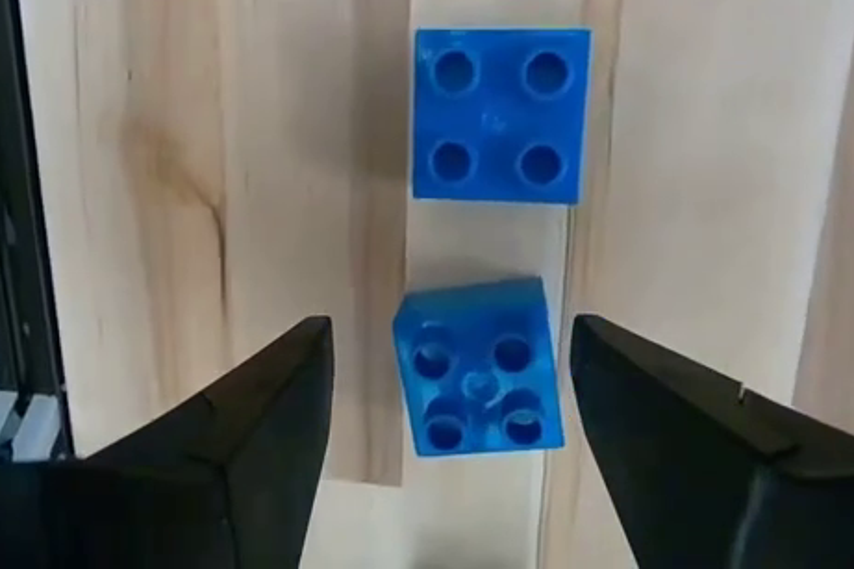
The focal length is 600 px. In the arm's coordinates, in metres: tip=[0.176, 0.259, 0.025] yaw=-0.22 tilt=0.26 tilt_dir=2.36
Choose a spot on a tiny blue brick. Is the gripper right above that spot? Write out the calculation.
Tiny blue brick: at (471, 328)
Where the gripper would land: (468, 319)
Error right in the image ≈ 0.000 m
Error up in the image ≈ -0.002 m
Image right, in the arm's axes = (cos(yaw), sin(yaw)) = (cos(-0.22), sin(-0.22)) = (0.976, -0.218)
Image up, in the arm's axes = (-sin(yaw), cos(yaw)) = (0.218, 0.976)
Move = error right * image right + error up * image up = 0.000 * (0.976, -0.218) + (-0.002) * (0.218, 0.976) = (0.000, -0.002) m
Target = tip + move = (0.176, 0.259) + (0.000, -0.002) = (0.176, 0.257) m
Length of the move = sqrt(0.000^2 + (-0.002)^2) = 0.002 m
Lined up (within 0.02 m)? 0.002 < 0.02, so yes
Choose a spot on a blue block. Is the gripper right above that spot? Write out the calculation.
Blue block: at (499, 99)
Where the gripper would land: (468, 319)
Error right in the image ≈ 0.005 m
Error up in the image ≈ 0.042 m
Image right, in the arm's axes = (cos(yaw), sin(yaw)) = (cos(-0.22), sin(-0.22)) = (0.976, -0.218)
Image up, in the arm's axes = (-sin(yaw), cos(yaw)) = (0.218, 0.976)
Move = error right * image right + error up * image up = 0.005 * (0.976, -0.218) + 0.042 * (0.218, 0.976) = (0.014, 0.040) m
Target = tip + move = (0.176, 0.259) + (0.014, 0.040) = (0.190, 0.299) m
Length of the move = sqrt(0.014^2 + 0.040^2) = 0.042 m
Lined up (within 0.02 m)? 0.042 >= 0.02, so no
